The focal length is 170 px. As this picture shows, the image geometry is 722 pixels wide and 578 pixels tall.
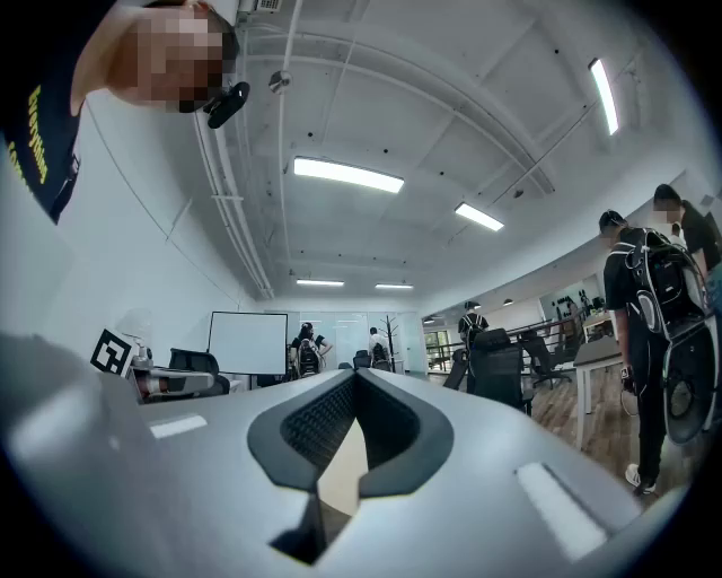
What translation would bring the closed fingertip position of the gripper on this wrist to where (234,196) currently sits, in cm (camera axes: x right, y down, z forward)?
(-138.8, -104.2, 142.8)

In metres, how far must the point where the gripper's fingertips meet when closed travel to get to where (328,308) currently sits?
5.271

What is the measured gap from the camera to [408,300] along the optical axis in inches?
244.92

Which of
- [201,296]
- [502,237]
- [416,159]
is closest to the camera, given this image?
[201,296]

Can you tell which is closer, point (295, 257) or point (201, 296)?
point (201, 296)

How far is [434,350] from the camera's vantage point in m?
5.284

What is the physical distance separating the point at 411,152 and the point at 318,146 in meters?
1.334

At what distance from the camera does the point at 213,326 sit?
6.781 ft

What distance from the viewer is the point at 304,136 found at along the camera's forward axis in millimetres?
1766

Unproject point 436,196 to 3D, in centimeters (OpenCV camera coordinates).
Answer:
(148.3, -169.3, 289.8)

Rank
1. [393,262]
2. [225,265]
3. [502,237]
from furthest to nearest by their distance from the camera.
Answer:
[393,262] → [502,237] → [225,265]

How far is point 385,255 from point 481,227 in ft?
8.725

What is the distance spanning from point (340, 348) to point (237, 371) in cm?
312.5

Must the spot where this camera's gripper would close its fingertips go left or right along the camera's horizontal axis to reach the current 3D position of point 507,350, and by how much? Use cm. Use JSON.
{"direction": "right", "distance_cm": 131.4}

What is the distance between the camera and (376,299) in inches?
232.24

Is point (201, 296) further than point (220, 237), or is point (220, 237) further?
point (220, 237)

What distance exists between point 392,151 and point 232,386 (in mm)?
3762

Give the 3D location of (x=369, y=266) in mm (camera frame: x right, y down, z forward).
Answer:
(326, -554, 5140)

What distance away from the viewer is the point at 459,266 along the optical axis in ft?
14.442

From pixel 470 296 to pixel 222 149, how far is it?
17.969 ft

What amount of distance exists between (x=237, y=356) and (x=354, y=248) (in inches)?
140.39

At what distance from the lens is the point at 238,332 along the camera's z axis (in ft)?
7.098

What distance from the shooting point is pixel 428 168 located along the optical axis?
2339 mm

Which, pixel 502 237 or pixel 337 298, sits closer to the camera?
pixel 502 237

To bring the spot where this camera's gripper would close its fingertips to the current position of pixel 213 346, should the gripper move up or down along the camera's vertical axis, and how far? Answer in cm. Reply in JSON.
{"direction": "down", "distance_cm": 83.5}

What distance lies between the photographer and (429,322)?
570.7 centimetres

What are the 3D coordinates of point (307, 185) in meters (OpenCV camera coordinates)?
(-0.870, -1.689, 2.594)
